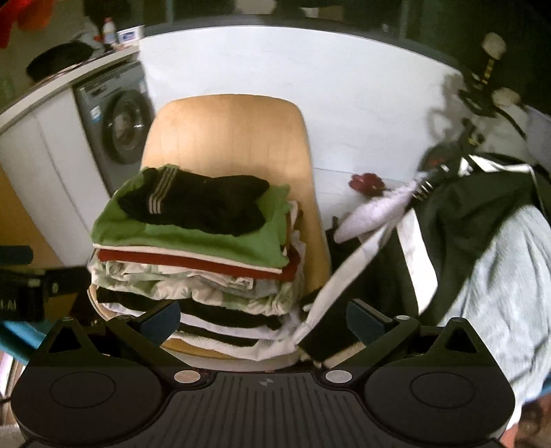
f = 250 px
The camera is separated from pixel (318, 48) by 113.7 centimetres.
The camera is separated from pixel (163, 266) by 43.2 centimetres.
Along the camera's viewing axis, pixel (134, 86) is 122.0 centimetres out.
Pixel (293, 238) lies at roughly 51.2 centimetres from the camera.
Comparing pixel (399, 426) and pixel (201, 131), the more distant object is pixel (201, 131).
The distance from the camera to pixel (237, 108) is 56.1 centimetres.
The 3D distance between pixel (134, 86) and pixel (163, 266) comes to 138.6 centimetres.
